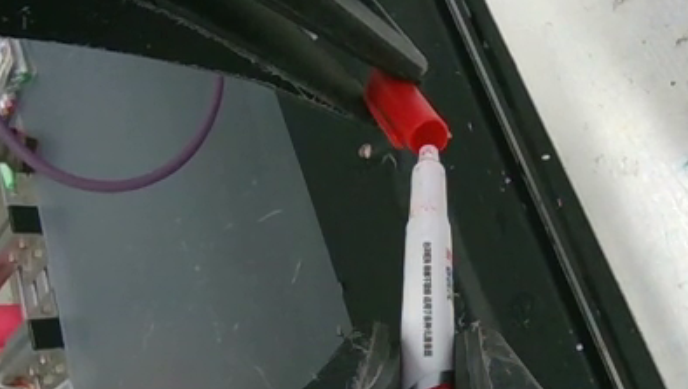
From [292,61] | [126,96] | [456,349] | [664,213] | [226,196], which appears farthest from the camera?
[126,96]

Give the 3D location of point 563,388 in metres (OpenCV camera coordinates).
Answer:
(0.100, 0.088, 0.331)

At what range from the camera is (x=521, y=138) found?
0.361m

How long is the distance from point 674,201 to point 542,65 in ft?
0.309

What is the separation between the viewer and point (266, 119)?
511 millimetres

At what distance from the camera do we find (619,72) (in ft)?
1.058

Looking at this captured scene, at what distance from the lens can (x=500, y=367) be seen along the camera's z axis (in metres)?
0.111

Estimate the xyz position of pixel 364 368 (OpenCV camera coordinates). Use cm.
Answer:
(0.3, 2.6, 11.2)

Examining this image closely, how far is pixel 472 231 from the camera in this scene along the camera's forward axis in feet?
1.237

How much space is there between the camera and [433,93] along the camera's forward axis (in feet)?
1.324

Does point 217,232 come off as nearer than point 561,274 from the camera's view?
No

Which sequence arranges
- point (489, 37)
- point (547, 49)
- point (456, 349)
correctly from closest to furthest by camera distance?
1. point (456, 349)
2. point (547, 49)
3. point (489, 37)

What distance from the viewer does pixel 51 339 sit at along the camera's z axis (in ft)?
2.414

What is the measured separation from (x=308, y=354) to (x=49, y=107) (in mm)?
451

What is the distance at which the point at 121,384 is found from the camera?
644 mm

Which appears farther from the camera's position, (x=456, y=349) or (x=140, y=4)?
(x=140, y=4)

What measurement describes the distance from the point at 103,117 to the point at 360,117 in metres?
0.520

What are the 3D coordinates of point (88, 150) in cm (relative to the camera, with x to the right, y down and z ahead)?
(-22.4, -3.8, 71.4)

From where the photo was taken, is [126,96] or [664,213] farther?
[126,96]

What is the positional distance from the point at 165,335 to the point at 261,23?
0.443m

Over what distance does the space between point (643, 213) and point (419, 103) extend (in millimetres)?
154

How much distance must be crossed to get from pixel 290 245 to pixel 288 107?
8.7cm

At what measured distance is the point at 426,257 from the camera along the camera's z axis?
0.497ft
